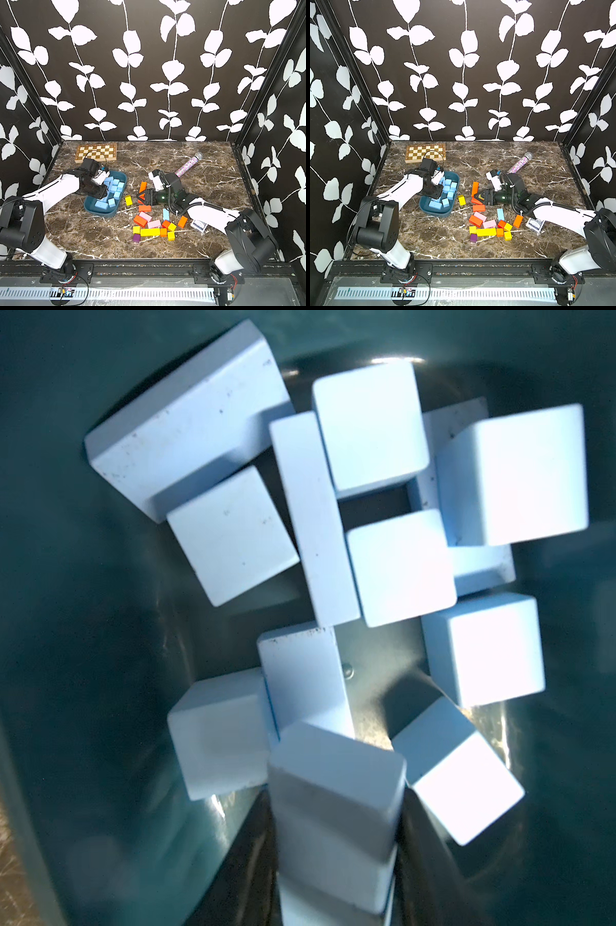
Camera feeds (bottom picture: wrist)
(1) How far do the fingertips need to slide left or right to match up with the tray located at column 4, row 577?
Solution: left by 7.4 centimeters
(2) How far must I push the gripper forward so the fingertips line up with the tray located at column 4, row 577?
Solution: 1.1 centimeters
